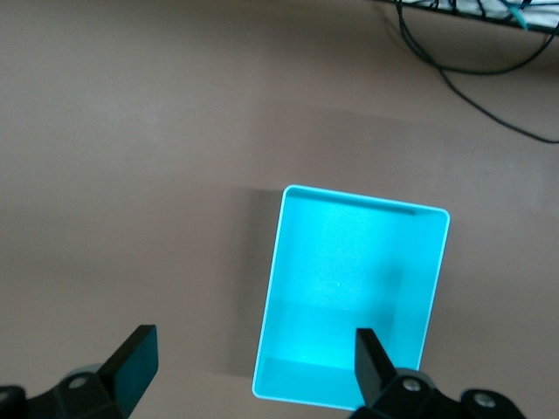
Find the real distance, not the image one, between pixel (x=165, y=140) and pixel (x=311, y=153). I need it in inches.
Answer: 9.6 in
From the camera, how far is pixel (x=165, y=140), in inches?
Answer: 22.2 in
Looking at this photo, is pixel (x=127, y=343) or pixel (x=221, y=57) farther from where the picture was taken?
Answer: Pixel (x=221, y=57)
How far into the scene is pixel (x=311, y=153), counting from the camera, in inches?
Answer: 22.4 in
